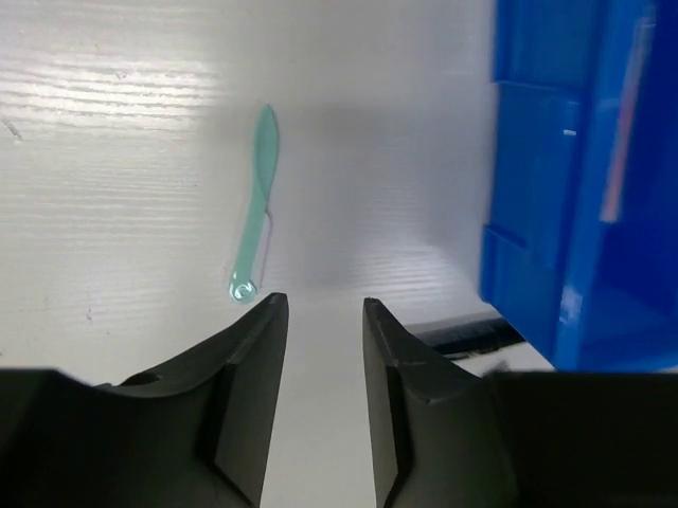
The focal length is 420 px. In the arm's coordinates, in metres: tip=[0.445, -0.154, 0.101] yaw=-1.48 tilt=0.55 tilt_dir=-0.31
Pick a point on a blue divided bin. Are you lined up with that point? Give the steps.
Blue divided bin: pixel (580, 237)
Where the gripper would land: (292, 231)
Offset right in the image ≈ 0.107 m
Offset up in the image ≈ 0.016 m
Image right, in the arm's axes = (cos(yaw), sin(yaw)) = (cos(-1.48), sin(-1.48)) = (0.091, -0.996)
Image up, in the arm's axes = (-sin(yaw), cos(yaw)) = (0.996, 0.091)
Move = offset right * image right + offset up * image up = 0.107 * (0.091, -0.996) + 0.016 * (0.996, 0.091) = (0.026, -0.105) m
Goal = tip + move = (0.445, -0.154) + (0.026, -0.105) = (0.471, -0.259) m
Distance to move = sqrt(0.026^2 + (-0.105)^2) = 0.108 m
Lined up (within 0.02 m)? 0.108 >= 0.02, so no
